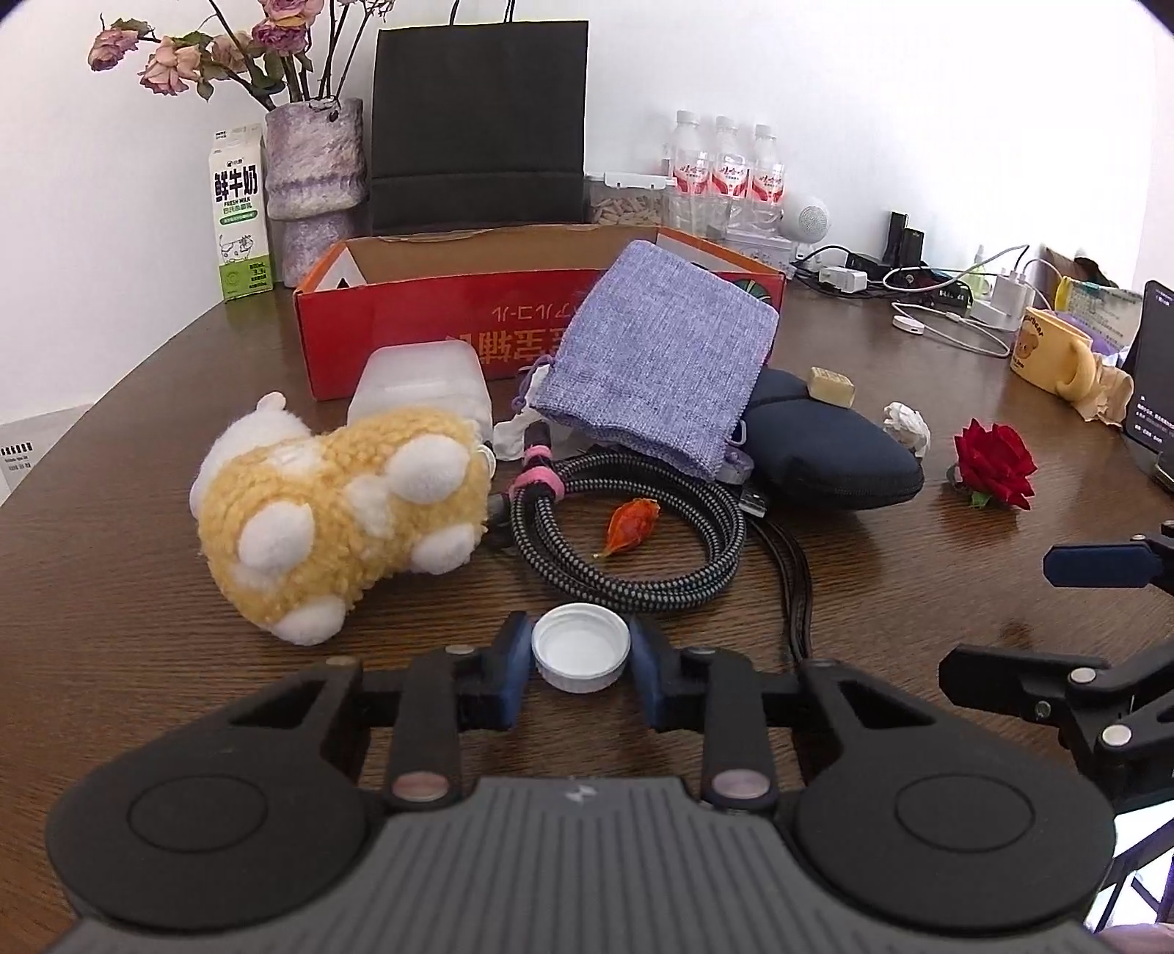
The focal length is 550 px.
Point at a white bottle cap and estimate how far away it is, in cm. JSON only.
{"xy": [580, 643], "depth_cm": 15.4}
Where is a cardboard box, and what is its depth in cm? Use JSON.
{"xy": [507, 293], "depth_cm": 31.3}
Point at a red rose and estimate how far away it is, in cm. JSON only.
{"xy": [996, 465], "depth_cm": 24.4}
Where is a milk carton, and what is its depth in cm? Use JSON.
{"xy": [234, 164], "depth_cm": 49.5}
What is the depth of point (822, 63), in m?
0.607
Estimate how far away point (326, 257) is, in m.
0.376
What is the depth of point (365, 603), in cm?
18.5
